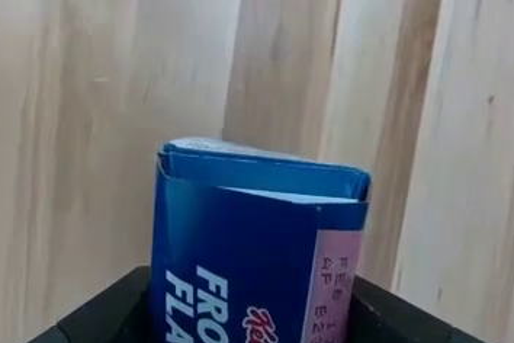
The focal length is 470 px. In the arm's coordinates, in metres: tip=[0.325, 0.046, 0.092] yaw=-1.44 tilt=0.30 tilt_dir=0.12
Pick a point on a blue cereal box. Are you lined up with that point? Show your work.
Blue cereal box: pixel (259, 210)
Going straight down, the gripper lands at: (245, 289)
Offset right in the image ≈ 0.000 m
Offset up in the image ≈ 0.020 m
Image right, in the arm's axes = (cos(yaw), sin(yaw)) = (cos(-1.44), sin(-1.44)) = (0.130, -0.991)
Image up, in the arm's axes = (-sin(yaw), cos(yaw)) = (0.991, 0.130)
Move = offset right × image right + offset up × image up = 0.000 × (0.130, -0.991) + 0.020 × (0.991, 0.130) = (0.020, 0.003) m
New position = tip + move = (0.325, 0.046) + (0.020, 0.003) = (0.345, 0.049) m
Length of the move = √(0.020² + 0.003²) = 0.02022 m
Lined up (within 0.02 m)? 0.02022 ≥ 0.02, so no
